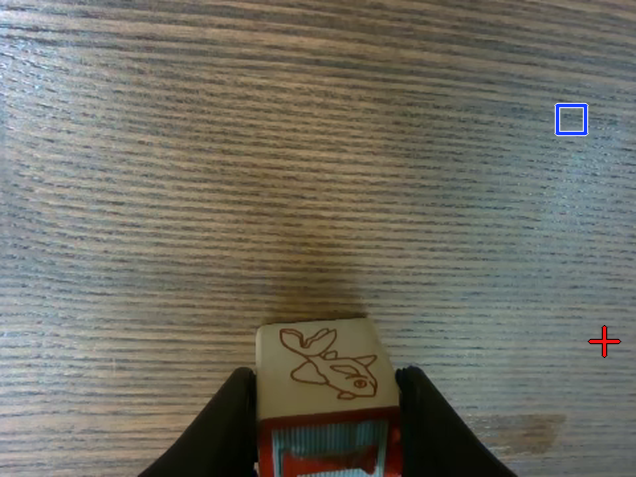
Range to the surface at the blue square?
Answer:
100 mm
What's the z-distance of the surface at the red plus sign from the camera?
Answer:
127 mm
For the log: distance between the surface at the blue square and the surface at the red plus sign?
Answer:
70 mm
